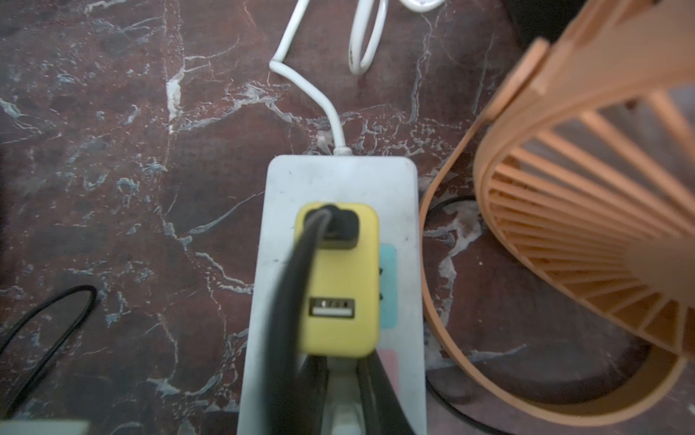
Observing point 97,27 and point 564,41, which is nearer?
point 564,41

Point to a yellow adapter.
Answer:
(342,278)

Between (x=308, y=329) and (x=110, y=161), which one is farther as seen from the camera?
(x=110, y=161)

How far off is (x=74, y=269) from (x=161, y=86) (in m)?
0.130

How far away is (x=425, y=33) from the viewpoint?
182 mm

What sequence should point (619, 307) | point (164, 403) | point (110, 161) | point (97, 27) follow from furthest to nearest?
point (97, 27), point (110, 161), point (164, 403), point (619, 307)

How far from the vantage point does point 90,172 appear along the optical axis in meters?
0.169

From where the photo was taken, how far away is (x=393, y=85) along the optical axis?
0.173 meters

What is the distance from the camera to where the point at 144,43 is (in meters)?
0.195

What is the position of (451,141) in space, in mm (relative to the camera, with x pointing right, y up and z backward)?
(72, 45, -160)

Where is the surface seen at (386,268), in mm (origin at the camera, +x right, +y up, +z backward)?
(21, -23, -112)

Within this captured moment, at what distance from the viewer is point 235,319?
14.0 cm

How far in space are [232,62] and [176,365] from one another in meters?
0.193

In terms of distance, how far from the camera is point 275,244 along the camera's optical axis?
0.387 ft

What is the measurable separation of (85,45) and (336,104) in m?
0.214

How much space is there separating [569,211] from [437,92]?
0.392 ft

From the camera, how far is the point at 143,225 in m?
0.157

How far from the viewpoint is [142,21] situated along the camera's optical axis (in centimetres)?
20.1

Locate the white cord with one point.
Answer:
[319,95]
